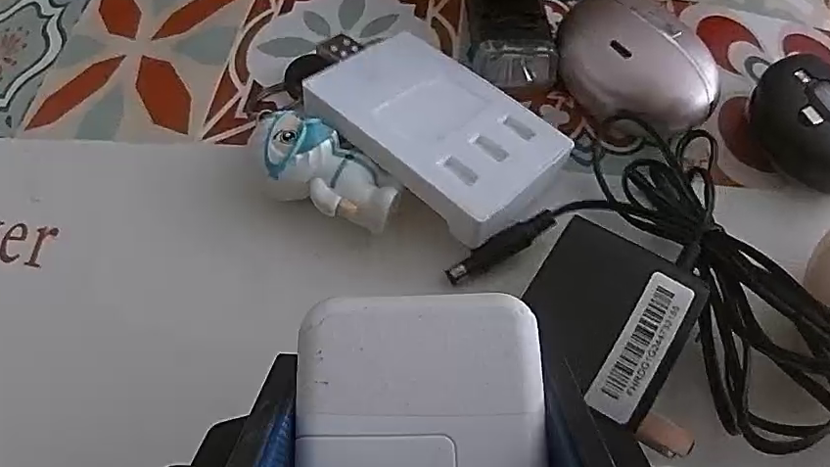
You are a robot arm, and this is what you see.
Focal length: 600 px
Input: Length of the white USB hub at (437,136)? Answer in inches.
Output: 3.0 in
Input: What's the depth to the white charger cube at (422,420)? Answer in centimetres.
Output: 9.5 cm
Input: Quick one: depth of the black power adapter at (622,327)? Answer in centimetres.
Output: 13.5 cm
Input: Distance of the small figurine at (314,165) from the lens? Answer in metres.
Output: 0.171 m
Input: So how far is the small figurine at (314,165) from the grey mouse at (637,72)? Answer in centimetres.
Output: 10.5 cm
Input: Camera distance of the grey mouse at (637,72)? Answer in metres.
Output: 0.180 m
